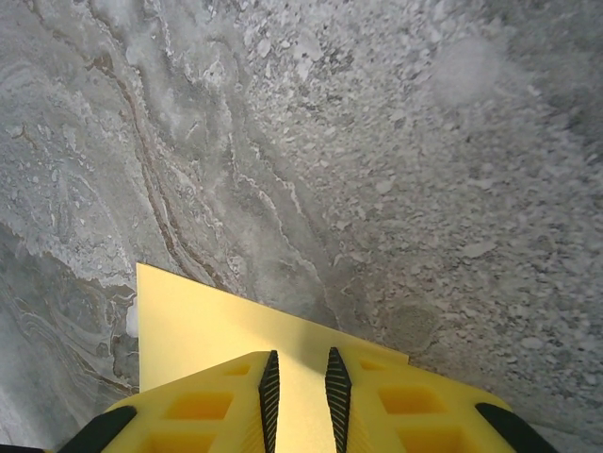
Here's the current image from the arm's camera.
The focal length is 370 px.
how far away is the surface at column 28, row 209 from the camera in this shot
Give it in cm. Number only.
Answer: 16.4
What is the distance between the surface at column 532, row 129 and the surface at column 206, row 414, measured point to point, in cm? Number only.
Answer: 8.2
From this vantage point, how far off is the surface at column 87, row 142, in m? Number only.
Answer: 0.134
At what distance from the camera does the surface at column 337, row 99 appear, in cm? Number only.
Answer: 8.3
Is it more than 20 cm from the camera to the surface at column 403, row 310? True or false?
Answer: False.
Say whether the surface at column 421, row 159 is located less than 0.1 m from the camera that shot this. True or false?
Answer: True.
